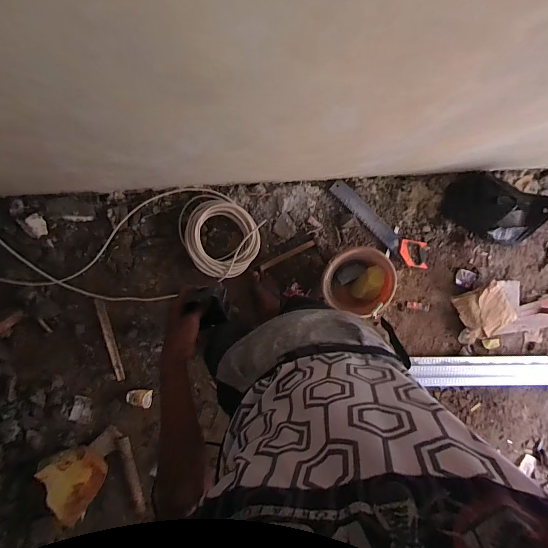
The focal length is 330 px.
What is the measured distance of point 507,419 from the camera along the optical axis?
1673 mm

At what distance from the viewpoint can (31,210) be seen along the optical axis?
1.22 m

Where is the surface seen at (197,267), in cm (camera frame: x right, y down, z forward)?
(-31.4, -2.6, 136.6)

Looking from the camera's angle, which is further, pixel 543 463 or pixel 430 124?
pixel 543 463

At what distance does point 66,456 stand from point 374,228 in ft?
5.05

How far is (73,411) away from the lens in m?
1.31

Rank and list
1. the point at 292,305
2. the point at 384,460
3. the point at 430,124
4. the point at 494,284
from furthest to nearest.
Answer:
the point at 494,284
the point at 292,305
the point at 430,124
the point at 384,460

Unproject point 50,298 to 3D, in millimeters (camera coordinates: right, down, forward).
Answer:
(-855, 93, 1267)

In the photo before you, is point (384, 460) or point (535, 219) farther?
point (535, 219)

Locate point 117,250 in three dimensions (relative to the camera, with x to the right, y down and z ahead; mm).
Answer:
(-625, -95, 1322)

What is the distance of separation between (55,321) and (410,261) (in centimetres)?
148.1

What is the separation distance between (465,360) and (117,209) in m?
1.70

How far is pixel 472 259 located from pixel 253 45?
5.036 feet

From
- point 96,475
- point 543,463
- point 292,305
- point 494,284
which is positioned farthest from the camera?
point 543,463

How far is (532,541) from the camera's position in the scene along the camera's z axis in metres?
0.19

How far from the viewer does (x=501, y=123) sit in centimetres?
82.6

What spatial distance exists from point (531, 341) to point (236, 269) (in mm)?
1541

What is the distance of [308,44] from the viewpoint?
1.331 feet

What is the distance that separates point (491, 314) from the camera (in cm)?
152.0

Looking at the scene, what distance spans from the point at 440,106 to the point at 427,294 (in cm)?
109.5

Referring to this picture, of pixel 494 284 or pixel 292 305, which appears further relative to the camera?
pixel 494 284

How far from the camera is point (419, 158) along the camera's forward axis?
1142 millimetres

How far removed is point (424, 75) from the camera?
1.723ft
